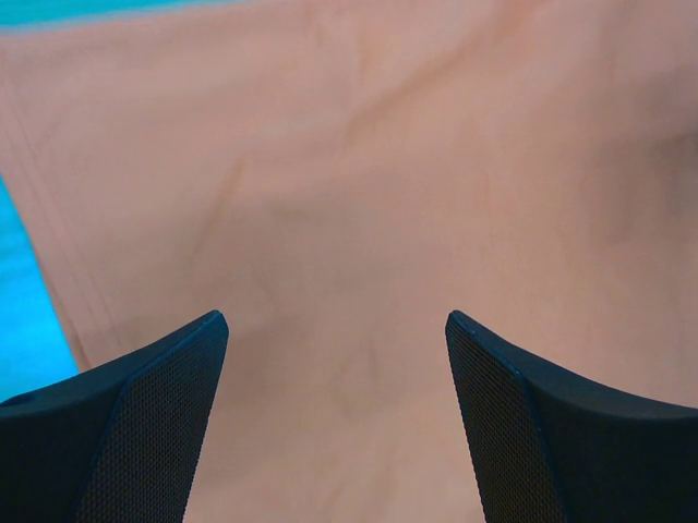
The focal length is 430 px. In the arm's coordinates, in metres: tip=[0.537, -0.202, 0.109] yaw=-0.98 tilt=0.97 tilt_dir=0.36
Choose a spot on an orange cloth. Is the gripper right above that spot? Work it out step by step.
Orange cloth: at (335, 173)
Where the gripper would land: (288, 309)
Gap right in the image ≈ 0.025 m
Gap up in the image ≈ 0.076 m
Image right, in the arm's axes = (cos(yaw), sin(yaw)) = (cos(-0.98), sin(-0.98)) = (0.557, -0.830)
Image up, in the arm's axes = (-sin(yaw), cos(yaw)) = (0.830, 0.557)
Move = gap right × image right + gap up × image up = 0.025 × (0.557, -0.830) + 0.076 × (0.830, 0.557) = (0.077, 0.022) m
New position = tip + move = (0.537, -0.202) + (0.077, 0.022) = (0.614, -0.180) m
Distance to move = √(0.077² + 0.022²) = 0.080 m
Lined up (within 0.02 m)? 0.080 ≥ 0.02, so no
